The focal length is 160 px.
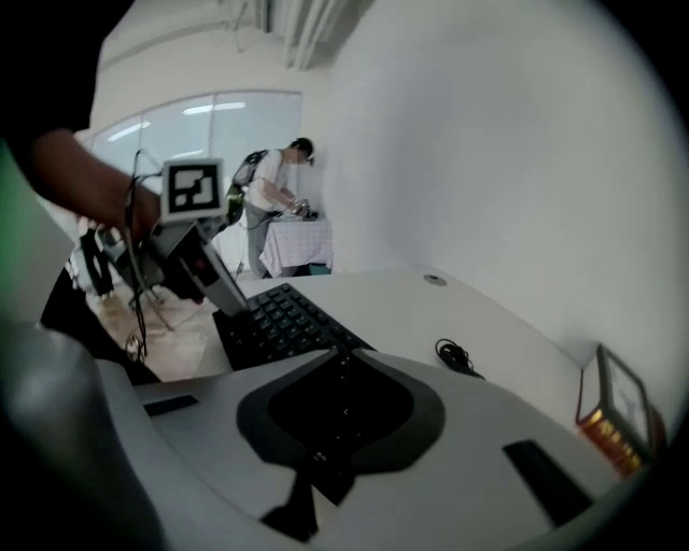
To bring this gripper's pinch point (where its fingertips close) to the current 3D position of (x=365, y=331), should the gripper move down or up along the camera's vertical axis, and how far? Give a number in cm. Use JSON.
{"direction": "down", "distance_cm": 3.6}

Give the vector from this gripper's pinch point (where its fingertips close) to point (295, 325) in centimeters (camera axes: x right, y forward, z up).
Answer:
(-5.6, 9.2, -1.5)

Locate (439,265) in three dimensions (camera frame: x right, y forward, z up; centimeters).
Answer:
(31.9, 50.2, 2.4)

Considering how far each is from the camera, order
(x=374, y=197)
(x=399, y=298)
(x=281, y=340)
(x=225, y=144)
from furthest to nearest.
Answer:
1. (x=225, y=144)
2. (x=374, y=197)
3. (x=399, y=298)
4. (x=281, y=340)

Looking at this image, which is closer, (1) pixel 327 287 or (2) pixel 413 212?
(1) pixel 327 287

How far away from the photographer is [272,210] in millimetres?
1369

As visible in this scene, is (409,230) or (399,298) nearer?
(399,298)

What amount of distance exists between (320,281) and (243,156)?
2.14m

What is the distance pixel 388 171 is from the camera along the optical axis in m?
0.69

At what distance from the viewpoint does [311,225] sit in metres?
1.56

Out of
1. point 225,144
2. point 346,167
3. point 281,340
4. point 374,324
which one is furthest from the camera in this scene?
point 225,144

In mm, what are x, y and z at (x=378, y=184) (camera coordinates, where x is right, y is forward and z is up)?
(175, 783, 460)

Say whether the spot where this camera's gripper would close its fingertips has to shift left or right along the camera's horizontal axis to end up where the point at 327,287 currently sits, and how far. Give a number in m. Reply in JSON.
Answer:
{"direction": "left", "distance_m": 0.030}

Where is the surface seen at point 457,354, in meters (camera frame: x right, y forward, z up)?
(0.149, 0.177, -0.109)

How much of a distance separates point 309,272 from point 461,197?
160.1cm

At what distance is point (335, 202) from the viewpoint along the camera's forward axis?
4.698 ft

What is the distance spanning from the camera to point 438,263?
0.51 m

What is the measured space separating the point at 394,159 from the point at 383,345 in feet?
2.51

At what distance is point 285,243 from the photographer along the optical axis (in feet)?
5.03

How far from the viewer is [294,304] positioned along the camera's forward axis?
0.23 metres

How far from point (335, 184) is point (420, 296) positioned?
4.542 feet

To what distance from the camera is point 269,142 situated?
1544 mm

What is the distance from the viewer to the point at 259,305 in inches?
8.56

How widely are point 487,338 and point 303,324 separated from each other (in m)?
0.31

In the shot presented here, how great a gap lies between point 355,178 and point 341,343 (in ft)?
3.60

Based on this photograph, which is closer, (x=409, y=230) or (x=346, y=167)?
(x=409, y=230)

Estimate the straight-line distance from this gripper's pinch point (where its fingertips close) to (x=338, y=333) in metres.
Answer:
0.09
